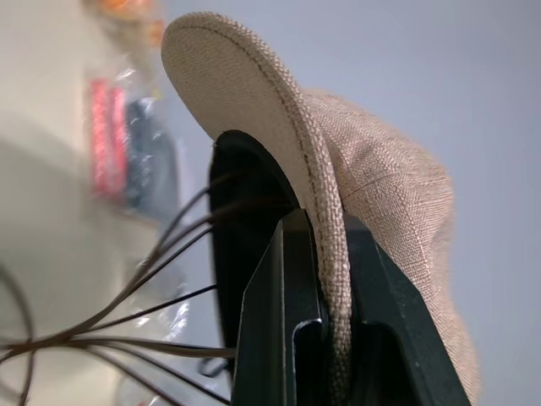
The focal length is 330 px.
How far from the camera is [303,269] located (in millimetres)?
64

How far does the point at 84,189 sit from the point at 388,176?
341 millimetres

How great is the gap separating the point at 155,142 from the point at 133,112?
0.159 ft

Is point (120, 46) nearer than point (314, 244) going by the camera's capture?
No

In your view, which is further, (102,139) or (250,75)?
(102,139)

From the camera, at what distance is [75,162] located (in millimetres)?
348

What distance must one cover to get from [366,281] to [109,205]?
37.1cm

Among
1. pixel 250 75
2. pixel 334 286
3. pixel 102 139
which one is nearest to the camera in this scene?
pixel 334 286

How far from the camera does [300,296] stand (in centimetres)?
6.0

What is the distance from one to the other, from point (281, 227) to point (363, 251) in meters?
0.018

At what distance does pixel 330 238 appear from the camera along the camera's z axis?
0.065 m

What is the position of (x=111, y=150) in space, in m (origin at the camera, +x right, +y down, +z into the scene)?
(-0.184, -0.061, 0.394)

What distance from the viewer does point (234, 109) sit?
11.7 centimetres

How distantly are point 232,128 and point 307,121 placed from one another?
0.064m

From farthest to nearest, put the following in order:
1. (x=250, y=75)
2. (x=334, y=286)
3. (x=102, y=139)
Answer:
1. (x=102, y=139)
2. (x=250, y=75)
3. (x=334, y=286)

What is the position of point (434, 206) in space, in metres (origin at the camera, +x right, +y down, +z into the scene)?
(0.054, 0.001, 0.106)

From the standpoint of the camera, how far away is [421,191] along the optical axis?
0.104 metres

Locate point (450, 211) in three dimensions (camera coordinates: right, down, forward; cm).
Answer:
(6.4, 0.3, 11.5)

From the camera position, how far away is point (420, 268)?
9.6cm

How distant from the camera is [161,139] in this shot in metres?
0.484

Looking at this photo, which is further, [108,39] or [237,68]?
[108,39]

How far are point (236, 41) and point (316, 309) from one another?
0.069 metres

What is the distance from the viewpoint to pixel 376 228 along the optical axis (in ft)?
0.321
